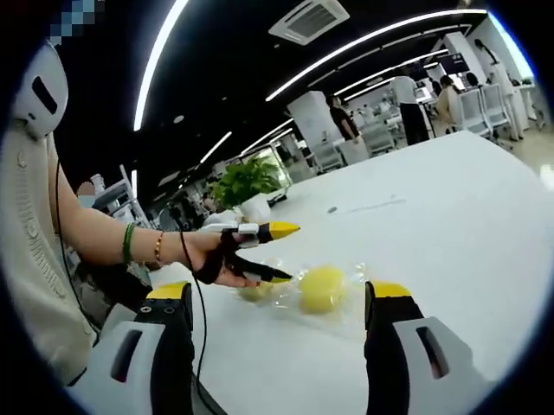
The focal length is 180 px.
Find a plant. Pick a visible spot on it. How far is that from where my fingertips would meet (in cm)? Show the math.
Where the fingertips would meet: at (293, 279), depth ~ 12.8 cm
Plant: at (253, 177), depth ~ 87.2 cm
Ahead = object depth - fingertip depth = 87.2 - 12.8 = 74.4 cm
Right of the fingertips ~ -13.1 cm
Down from the fingertips ~ -18.6 cm
Total distance = sqrt(ahead**2 + right**2 + down**2) = sqrt(74.4**2 + (-13.1)**2 + (-18.6)**2) = 77.8 cm
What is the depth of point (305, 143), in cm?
533.1
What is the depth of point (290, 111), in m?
5.175
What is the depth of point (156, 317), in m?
0.061
